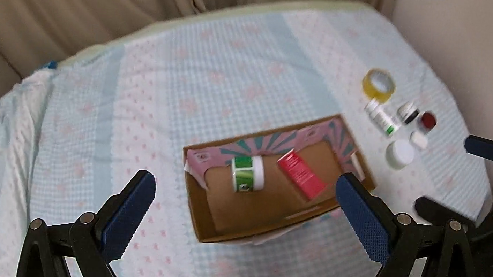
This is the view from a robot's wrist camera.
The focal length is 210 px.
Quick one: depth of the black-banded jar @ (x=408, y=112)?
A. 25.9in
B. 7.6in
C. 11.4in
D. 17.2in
D.
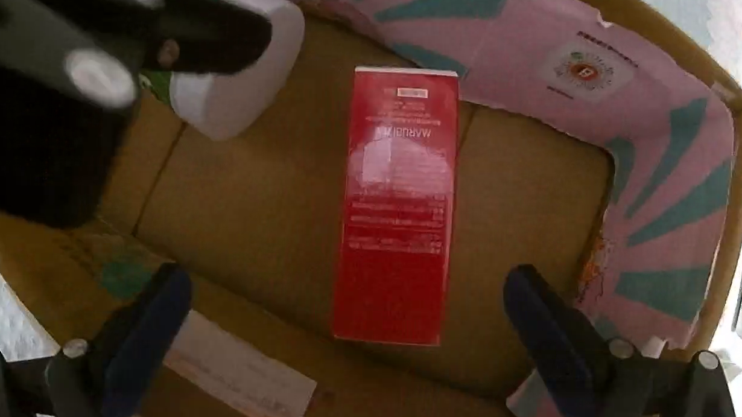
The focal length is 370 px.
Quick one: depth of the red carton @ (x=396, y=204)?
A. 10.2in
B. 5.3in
B.
